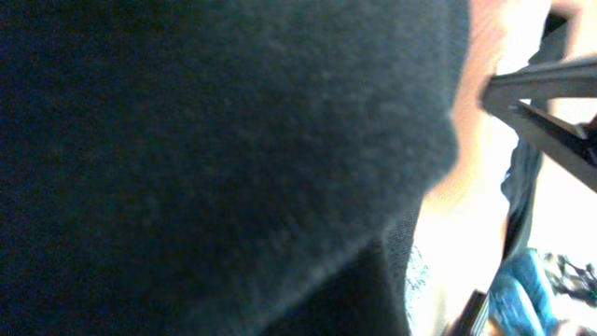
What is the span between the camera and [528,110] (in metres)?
0.151

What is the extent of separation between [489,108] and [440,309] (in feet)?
1.118

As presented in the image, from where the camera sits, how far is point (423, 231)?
0.322 m

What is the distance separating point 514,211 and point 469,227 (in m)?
0.257

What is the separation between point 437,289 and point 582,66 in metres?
0.322

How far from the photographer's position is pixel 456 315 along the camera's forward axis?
0.457 meters

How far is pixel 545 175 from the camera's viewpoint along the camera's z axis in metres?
0.601

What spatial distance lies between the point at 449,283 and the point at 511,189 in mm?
244

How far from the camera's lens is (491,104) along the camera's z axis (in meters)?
0.152

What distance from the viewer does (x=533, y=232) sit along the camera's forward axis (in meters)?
0.679

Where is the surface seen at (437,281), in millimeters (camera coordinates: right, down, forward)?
(169, 140, 373)

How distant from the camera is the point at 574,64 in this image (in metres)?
0.133

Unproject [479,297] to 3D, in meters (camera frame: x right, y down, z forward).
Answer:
(0.302, 0.217, 0.506)

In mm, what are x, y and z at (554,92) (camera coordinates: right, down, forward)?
(115, -34, 135)

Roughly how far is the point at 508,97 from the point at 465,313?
1.492ft

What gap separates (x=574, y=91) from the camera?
0.431 feet

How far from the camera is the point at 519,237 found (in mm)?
638
